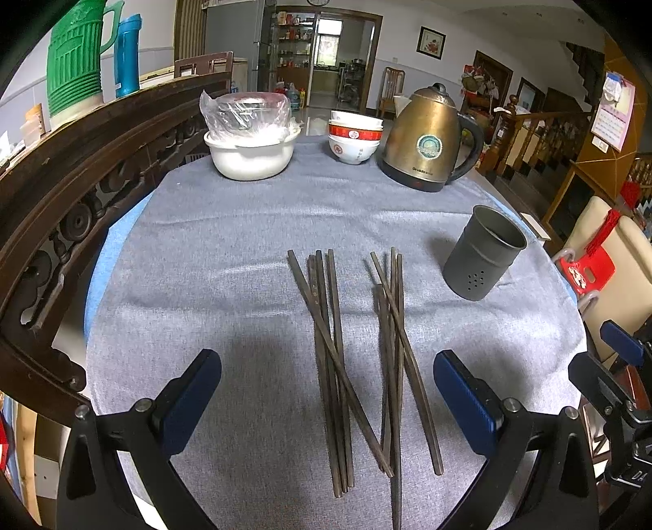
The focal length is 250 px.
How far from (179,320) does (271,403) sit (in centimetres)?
12.8

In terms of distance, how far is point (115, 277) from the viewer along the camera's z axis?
243mm

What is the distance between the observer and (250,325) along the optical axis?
0.24m

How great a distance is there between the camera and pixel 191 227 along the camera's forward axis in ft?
1.05

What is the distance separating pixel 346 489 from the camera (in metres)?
0.15

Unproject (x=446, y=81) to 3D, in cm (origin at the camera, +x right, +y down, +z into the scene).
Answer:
(222.7, -363.4, 309.7)

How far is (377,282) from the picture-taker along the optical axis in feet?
0.96

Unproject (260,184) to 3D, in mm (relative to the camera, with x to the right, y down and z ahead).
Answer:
(-115, -171, 415)

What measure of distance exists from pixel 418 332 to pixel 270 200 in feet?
0.96

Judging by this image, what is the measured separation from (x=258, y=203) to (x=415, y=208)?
27.6cm

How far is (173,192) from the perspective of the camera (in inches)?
14.88

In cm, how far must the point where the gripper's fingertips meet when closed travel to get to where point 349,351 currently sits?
11.0

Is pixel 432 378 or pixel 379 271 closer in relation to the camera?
pixel 432 378

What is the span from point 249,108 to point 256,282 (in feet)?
1.00

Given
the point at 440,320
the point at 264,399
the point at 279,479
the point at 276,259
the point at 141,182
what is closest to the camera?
the point at 279,479

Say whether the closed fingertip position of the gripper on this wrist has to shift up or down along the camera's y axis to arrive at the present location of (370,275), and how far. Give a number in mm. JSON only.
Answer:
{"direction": "up", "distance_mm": 40}

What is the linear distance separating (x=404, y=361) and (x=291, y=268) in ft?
0.53

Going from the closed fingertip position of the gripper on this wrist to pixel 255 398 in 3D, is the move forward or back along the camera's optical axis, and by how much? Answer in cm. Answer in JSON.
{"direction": "forward", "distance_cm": 6.1}

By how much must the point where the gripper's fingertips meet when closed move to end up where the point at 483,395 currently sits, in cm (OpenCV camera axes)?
(5.4, 0.5, -6.5)

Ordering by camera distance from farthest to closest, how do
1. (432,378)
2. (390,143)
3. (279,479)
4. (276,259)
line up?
1. (390,143)
2. (276,259)
3. (432,378)
4. (279,479)

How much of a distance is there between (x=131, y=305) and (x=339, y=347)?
239 millimetres

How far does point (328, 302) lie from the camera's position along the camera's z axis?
266 millimetres

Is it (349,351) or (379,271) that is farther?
(379,271)

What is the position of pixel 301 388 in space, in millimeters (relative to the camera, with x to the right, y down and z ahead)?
(-20, 94, 203)

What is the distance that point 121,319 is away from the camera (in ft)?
0.69

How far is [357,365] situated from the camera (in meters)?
0.22

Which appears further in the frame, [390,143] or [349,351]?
[390,143]
